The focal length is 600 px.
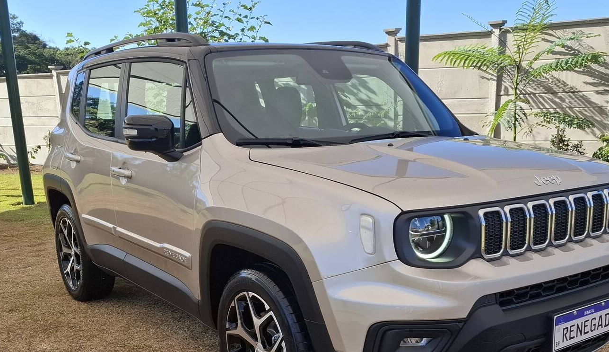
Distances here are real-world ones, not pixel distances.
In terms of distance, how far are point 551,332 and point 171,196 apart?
1.96 metres

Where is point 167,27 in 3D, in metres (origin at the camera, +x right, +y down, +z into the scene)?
(-2.49, -2.69, 11.25)

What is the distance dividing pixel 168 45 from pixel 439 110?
1672mm

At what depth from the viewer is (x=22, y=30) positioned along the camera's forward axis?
78.6m

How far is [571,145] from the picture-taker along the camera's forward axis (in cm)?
935

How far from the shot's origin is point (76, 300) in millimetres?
4848

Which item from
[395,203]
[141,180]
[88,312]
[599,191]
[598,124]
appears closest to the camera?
[395,203]

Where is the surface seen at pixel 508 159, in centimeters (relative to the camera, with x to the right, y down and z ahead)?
(92, -8, 268)

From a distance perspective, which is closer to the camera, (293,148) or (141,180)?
(293,148)

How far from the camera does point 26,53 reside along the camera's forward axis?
60.2 metres

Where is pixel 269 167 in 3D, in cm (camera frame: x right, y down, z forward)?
(-15, -4, 267)

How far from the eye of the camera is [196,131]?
3155 mm

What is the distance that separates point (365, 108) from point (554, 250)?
1.47 m

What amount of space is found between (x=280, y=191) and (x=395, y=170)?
49 cm

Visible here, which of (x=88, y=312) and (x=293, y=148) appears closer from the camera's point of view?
(x=293, y=148)

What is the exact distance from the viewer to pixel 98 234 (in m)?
4.18

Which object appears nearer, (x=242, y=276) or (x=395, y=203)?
(x=395, y=203)

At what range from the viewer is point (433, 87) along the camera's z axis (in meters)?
10.1

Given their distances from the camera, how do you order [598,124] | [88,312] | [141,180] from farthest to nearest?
[598,124], [88,312], [141,180]

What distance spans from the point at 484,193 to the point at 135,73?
243 centimetres

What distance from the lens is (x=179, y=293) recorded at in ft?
10.7

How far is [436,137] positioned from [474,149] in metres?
0.43

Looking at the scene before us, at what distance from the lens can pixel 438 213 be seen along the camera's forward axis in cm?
218
